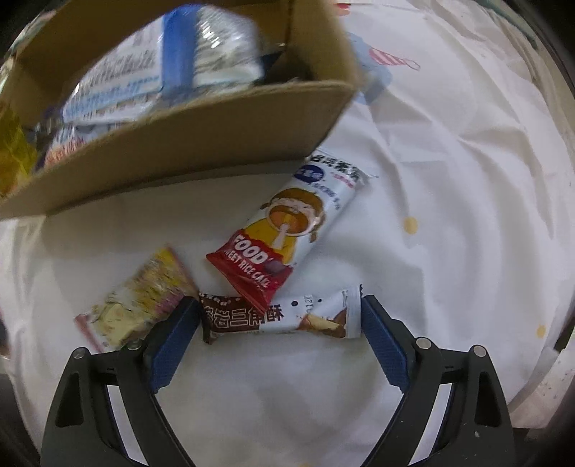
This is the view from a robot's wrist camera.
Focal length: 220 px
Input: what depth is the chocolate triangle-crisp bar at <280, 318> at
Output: 10 cm
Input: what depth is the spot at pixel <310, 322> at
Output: 10 cm
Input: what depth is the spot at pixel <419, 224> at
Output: 11 cm
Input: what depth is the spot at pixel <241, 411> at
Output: 10 cm
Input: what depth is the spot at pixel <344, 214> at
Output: 11 cm
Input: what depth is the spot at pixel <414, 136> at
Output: 12 cm
